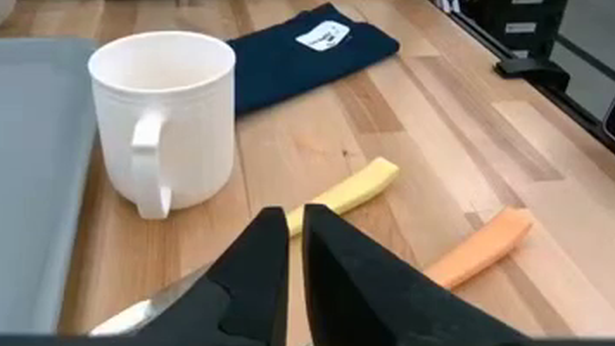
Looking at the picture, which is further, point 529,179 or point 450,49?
point 450,49

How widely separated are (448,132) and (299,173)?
0.432 ft

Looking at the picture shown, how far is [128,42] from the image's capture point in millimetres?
336

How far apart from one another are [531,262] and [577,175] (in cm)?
10.7

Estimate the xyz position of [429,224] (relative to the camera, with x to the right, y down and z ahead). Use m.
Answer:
(0.073, 0.030, 0.355)

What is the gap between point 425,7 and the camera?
690mm

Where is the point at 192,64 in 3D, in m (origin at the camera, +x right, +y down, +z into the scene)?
(-0.073, -0.068, 0.346)

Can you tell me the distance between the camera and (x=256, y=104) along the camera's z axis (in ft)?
1.489

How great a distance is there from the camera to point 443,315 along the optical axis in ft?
0.221

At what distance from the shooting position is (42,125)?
1.370 ft

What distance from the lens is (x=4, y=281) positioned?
288mm

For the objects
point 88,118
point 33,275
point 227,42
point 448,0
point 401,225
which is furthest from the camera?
point 448,0

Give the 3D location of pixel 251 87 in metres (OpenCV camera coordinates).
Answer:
(-0.049, -0.074, 0.475)

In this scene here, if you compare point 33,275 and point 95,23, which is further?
point 95,23

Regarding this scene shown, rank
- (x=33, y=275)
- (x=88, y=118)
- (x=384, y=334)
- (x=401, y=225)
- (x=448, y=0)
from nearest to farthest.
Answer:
(x=384, y=334) → (x=33, y=275) → (x=401, y=225) → (x=88, y=118) → (x=448, y=0)

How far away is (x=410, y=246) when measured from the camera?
0.338 metres

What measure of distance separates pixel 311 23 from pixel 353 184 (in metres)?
0.281

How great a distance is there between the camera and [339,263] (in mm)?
81

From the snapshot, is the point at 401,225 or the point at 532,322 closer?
the point at 532,322

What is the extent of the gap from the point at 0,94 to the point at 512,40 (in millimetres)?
687

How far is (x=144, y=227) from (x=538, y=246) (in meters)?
0.233

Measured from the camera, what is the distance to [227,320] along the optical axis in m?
0.063

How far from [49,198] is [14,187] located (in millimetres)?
29
